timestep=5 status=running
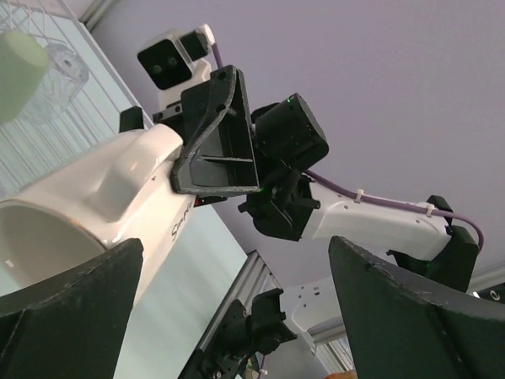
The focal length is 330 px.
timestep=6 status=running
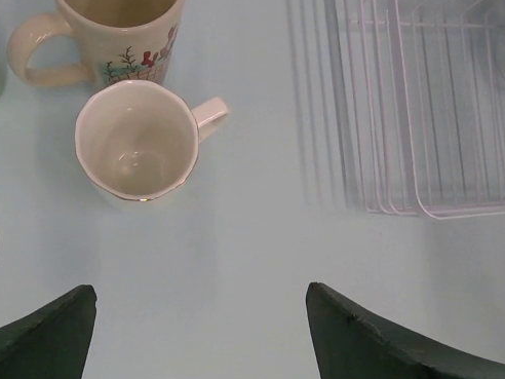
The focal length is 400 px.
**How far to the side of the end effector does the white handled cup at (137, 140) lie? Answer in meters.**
Left 0.056m

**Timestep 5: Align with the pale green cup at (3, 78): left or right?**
Left

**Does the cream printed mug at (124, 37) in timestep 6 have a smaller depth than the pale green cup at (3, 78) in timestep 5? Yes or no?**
Yes

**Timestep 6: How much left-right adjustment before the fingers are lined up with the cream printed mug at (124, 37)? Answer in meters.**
Left 0.049m

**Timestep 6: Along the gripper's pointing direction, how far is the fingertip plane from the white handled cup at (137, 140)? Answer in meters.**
Roughly 0.217m

